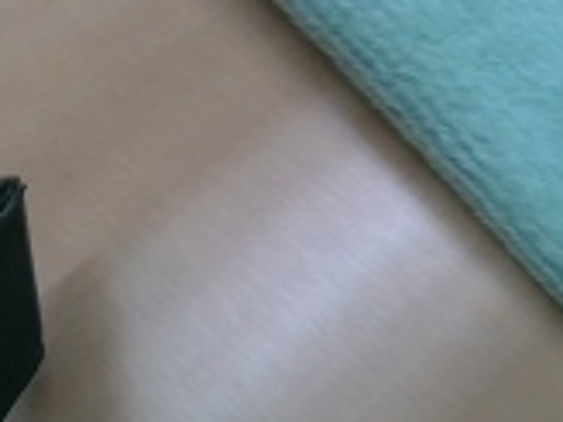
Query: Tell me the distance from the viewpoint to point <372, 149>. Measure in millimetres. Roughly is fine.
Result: 113 mm
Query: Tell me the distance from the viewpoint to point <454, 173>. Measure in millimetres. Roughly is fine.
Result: 101 mm
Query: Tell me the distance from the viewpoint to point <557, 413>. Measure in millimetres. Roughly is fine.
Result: 97 mm
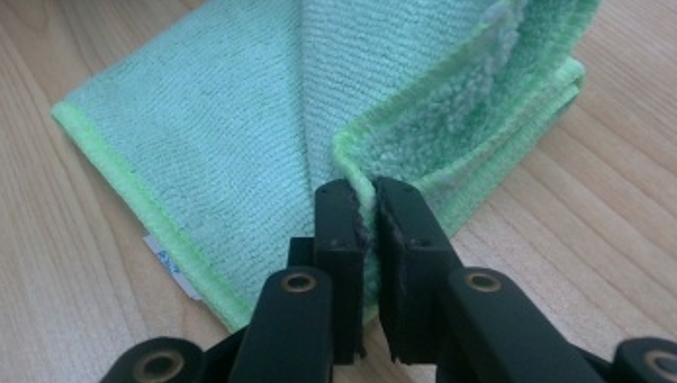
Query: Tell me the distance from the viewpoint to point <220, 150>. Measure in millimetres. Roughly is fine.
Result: 115 mm
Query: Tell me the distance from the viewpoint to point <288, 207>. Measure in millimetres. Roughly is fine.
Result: 100 mm
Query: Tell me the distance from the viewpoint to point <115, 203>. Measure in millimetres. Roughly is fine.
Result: 132 mm
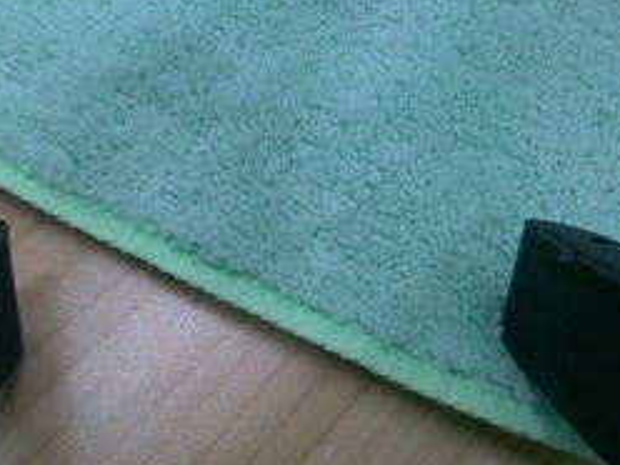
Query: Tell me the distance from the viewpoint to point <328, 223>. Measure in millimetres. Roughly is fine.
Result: 97 mm
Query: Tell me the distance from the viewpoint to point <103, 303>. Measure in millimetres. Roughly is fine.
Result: 96 mm
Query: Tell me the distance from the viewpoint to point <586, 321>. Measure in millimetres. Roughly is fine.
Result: 79 mm
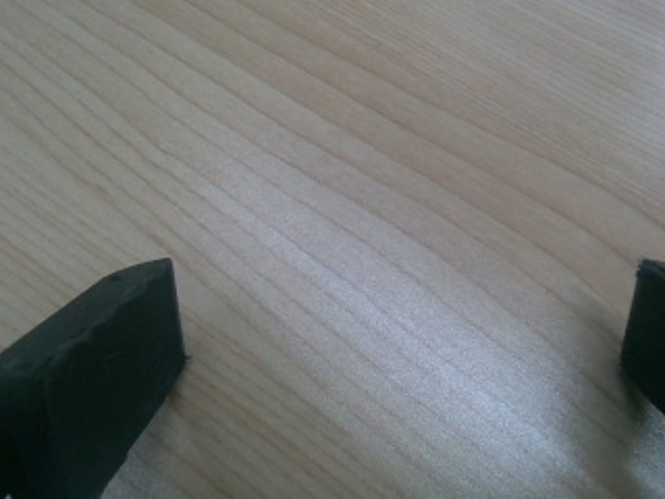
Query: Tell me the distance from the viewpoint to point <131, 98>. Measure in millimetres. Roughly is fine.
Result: 133 mm
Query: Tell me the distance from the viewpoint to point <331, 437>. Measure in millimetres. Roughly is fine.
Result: 91 mm
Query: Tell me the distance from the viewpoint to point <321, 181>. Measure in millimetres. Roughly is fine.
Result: 117 mm
